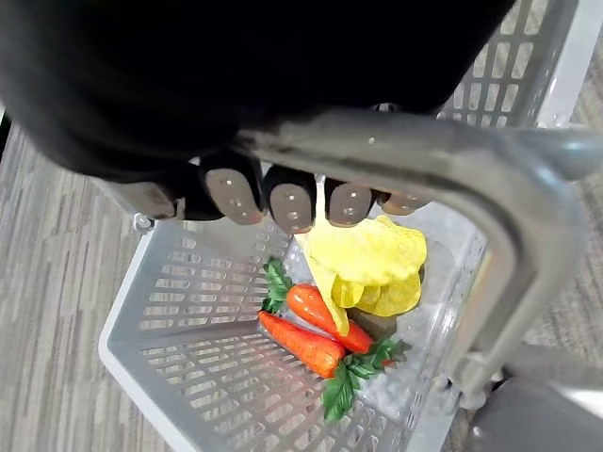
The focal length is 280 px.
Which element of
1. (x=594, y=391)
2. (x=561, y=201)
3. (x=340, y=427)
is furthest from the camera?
(x=340, y=427)

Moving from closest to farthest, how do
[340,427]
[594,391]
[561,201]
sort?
[561,201] → [594,391] → [340,427]

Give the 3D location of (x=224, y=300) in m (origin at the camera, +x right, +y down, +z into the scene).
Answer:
(-0.087, 0.080, 0.359)

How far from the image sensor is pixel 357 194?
0.087 m

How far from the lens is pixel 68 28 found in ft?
0.133

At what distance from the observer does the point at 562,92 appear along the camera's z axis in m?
0.134

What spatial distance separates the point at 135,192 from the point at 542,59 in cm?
23.6

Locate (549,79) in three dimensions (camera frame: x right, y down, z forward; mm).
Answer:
(131, -81, 143)

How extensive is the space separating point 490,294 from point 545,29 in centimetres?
19.5

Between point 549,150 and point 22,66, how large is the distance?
0.086 meters

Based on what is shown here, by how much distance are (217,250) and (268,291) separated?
112 mm

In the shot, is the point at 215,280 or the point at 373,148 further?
the point at 215,280

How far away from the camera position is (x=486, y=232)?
0.052m

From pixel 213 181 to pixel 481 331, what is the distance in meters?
0.082

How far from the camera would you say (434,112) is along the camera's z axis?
0.211 feet

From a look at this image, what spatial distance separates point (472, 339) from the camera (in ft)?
0.247

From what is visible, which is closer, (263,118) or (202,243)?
(263,118)

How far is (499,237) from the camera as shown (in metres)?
0.051

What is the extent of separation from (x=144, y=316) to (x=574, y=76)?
36.0 centimetres

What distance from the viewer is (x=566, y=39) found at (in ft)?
0.452

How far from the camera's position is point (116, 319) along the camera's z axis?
0.272 meters

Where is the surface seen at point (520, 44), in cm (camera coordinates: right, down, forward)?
(15.0, -12.7, 18.5)

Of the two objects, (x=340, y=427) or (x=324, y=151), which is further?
(x=340, y=427)
